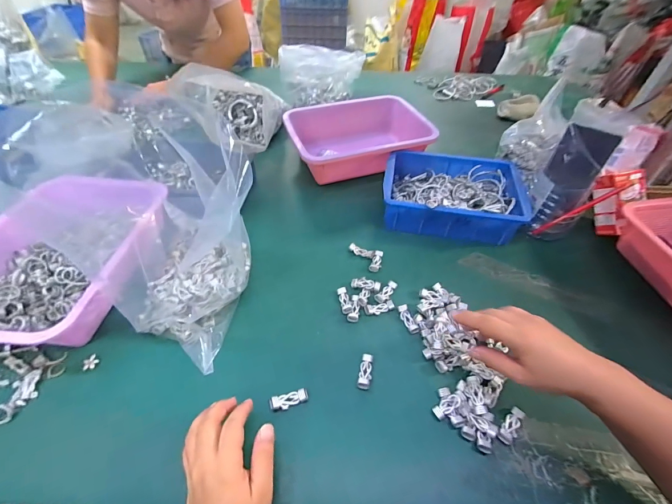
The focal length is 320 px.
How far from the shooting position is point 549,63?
1707 mm

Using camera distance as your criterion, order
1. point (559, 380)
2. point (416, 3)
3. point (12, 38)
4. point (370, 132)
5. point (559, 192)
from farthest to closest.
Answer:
point (416, 3) > point (12, 38) > point (370, 132) > point (559, 192) > point (559, 380)

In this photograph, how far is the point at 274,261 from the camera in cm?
54.3

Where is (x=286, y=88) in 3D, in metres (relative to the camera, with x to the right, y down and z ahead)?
(-0.137, -0.450, 0.874)

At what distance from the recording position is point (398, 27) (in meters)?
2.366

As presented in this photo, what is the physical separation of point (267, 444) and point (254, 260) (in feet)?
0.955

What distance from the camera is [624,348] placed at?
1.457 ft

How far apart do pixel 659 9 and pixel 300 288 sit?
229.0 cm

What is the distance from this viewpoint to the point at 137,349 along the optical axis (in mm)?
427

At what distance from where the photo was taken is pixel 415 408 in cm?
38.3

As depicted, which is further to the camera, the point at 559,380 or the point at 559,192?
the point at 559,192

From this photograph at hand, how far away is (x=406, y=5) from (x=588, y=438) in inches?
110.30

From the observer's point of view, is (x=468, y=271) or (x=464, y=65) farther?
(x=464, y=65)

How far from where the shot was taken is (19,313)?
0.420m

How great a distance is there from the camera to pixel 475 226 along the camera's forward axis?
1.739 feet

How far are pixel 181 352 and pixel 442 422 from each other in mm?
344

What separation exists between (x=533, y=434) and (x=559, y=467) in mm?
35

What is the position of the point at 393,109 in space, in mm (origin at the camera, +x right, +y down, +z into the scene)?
(139, -345, 769)

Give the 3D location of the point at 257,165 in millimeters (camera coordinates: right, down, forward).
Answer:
(-182, -200, 735)

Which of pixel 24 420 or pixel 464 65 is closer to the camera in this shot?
pixel 24 420

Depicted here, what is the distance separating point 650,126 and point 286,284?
68.3 cm

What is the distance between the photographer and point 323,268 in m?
0.534

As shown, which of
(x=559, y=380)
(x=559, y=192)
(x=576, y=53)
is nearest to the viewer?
(x=559, y=380)
